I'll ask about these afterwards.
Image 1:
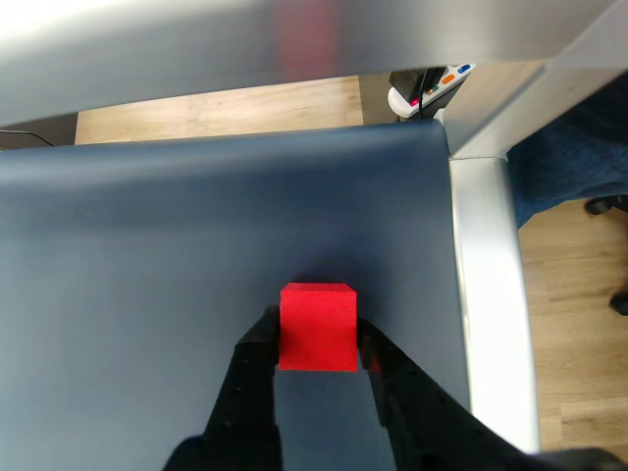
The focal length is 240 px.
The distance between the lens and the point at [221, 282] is 15.8 centimeters.
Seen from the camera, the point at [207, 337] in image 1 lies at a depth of 15.8 centimeters.
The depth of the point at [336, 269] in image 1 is 15.7 centimeters.
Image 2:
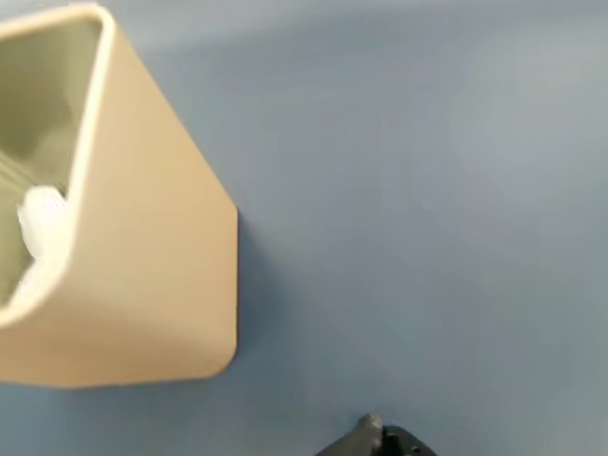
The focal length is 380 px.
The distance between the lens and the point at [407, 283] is 14.8 centimeters.
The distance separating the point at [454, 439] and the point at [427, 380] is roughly 2.0 centimeters.
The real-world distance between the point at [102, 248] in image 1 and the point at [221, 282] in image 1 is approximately 8.3 centimeters.
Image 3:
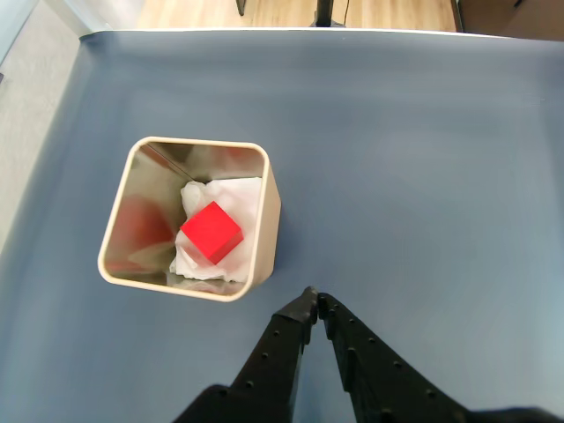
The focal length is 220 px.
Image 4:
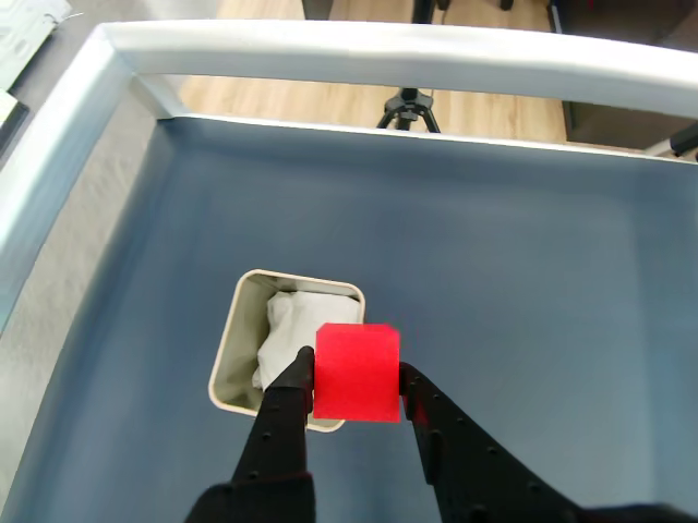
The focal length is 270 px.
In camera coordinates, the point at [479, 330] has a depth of 24.6 centimeters.
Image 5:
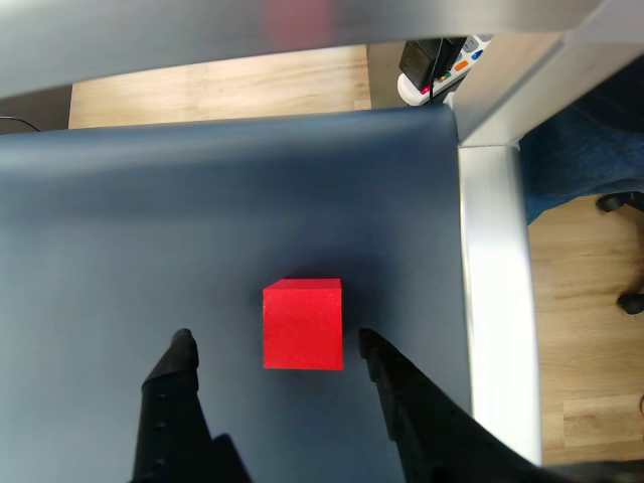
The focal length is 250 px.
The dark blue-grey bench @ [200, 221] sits 16.0 centimeters from the camera.
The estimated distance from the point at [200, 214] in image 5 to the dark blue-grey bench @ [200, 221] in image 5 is 0.5 centimeters.
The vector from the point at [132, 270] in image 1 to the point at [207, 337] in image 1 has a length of 6.7 centimeters.
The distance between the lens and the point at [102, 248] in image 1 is 16.1 centimeters.
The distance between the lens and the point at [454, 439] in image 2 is 11.9 centimeters.
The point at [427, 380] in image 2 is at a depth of 13.0 centimeters.
